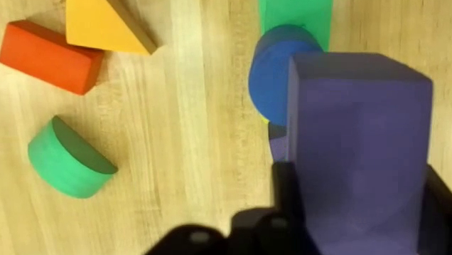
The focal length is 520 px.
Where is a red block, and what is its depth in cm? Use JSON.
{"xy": [49, 55], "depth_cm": 44.5}
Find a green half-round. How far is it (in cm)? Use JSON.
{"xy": [66, 164], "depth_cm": 47.5}
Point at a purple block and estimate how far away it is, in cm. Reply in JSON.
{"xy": [365, 134], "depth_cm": 15.1}
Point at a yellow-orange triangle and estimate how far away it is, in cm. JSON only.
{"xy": [97, 13], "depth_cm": 43.8}
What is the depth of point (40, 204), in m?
0.531
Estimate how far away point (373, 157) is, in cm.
15.2
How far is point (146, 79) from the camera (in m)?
0.494
